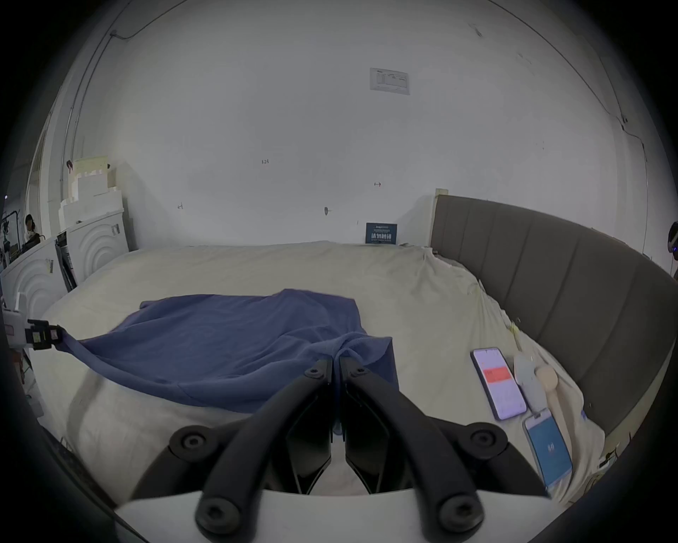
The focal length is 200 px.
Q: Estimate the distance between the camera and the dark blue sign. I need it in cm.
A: About 110.2 cm.
